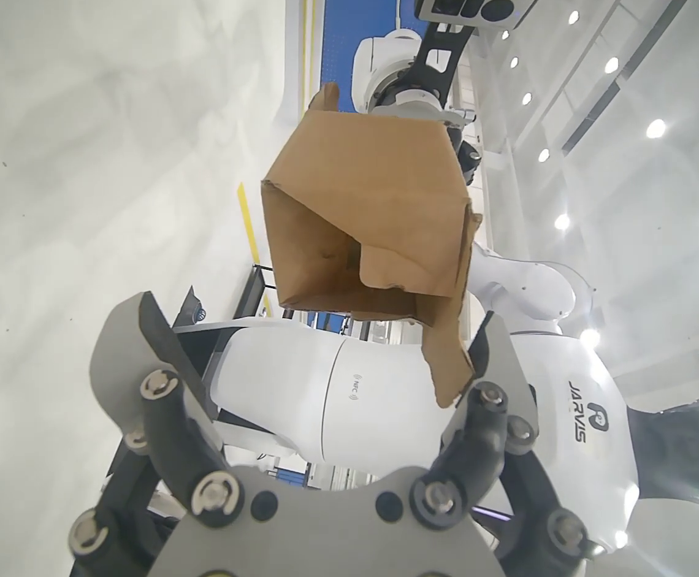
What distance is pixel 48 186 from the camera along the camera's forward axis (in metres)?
0.146

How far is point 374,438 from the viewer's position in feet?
1.341

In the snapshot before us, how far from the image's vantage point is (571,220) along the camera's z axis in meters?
4.482

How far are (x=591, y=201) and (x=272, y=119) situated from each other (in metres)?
5.209

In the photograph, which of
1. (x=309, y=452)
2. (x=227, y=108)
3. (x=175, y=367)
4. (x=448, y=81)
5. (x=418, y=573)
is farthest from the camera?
(x=309, y=452)

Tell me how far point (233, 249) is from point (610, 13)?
239.76 inches

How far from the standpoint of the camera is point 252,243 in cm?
242.2

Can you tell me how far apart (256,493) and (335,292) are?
120 mm

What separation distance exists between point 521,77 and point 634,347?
17.290 feet

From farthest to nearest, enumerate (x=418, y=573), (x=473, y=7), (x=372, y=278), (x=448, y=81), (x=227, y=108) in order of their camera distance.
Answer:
(x=227, y=108)
(x=448, y=81)
(x=473, y=7)
(x=372, y=278)
(x=418, y=573)

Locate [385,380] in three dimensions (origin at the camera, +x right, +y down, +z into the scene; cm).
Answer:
(5.4, 13.8, 44.1)

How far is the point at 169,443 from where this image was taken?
0.059 metres

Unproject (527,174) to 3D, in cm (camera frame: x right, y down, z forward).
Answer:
(322.1, -206.9, 546.5)

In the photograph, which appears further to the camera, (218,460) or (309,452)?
(309,452)

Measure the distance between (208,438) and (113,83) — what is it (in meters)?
0.232

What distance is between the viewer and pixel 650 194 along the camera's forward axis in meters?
3.469

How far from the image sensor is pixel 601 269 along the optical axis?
3.969 metres

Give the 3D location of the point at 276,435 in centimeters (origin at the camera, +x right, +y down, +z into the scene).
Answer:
(-11.5, 23.0, 44.3)

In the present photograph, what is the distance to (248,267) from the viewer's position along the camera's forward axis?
2.464 meters

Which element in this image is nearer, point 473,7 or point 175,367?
point 175,367

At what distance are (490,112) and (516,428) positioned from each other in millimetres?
7493

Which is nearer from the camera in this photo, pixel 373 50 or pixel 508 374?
pixel 508 374

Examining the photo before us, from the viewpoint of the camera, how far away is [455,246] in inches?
4.75
